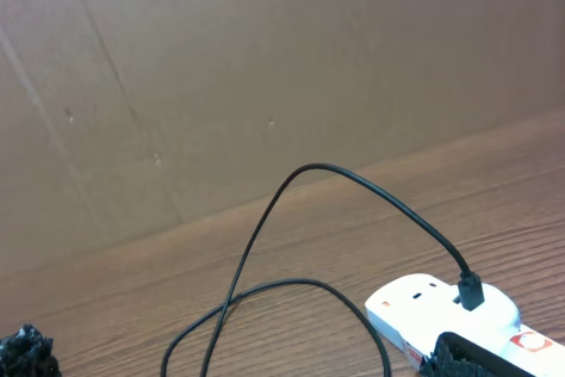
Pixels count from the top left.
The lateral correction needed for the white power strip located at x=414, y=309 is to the right.
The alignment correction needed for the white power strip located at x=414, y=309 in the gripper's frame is 12.5 centimetres to the right and 11.7 centimetres down.
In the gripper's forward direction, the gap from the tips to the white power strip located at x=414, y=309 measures 15.9 centimetres.
